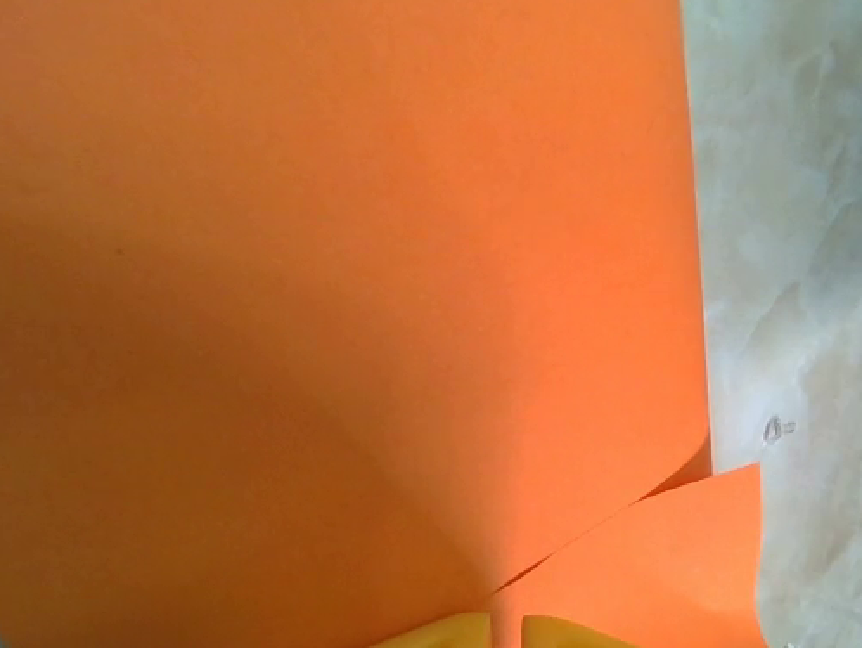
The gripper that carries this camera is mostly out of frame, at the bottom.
Can you tell me the distance from the gripper's fingers to the paper seen at <340, 288>?
Answer:
2.2 inches
